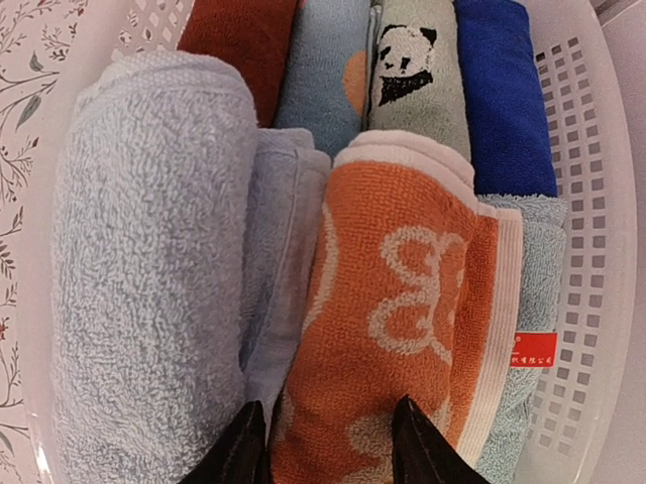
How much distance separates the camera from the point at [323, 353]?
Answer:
3.6 inches.
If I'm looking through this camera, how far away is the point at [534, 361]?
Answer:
4.8 inches.
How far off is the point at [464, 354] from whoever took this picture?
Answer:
4.9 inches.
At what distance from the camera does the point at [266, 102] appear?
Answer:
5.9 inches.
